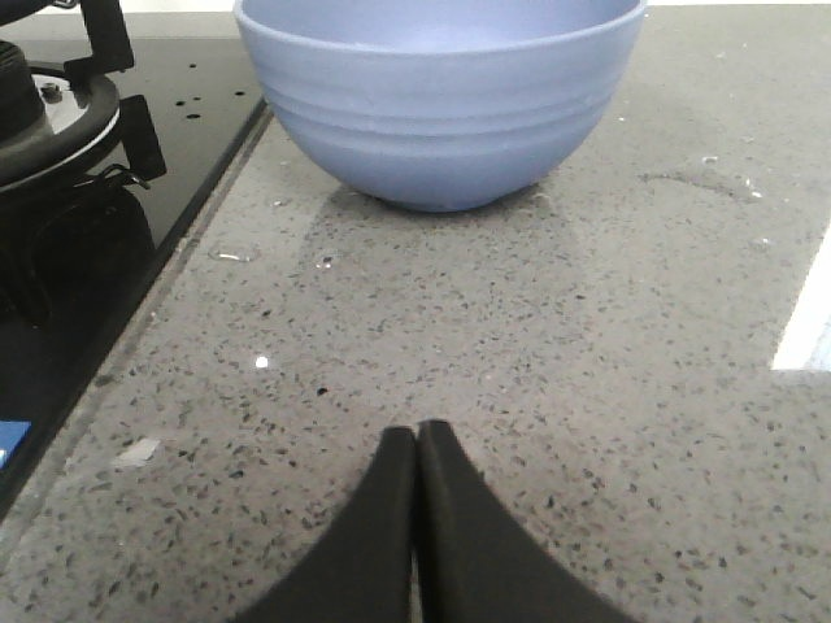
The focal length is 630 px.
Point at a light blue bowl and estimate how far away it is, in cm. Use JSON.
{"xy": [434, 99], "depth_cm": 19.0}
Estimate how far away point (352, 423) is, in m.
0.168
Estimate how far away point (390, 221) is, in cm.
25.3
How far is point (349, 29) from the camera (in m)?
0.309
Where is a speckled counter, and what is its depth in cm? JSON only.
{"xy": [586, 326], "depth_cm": 19.9}
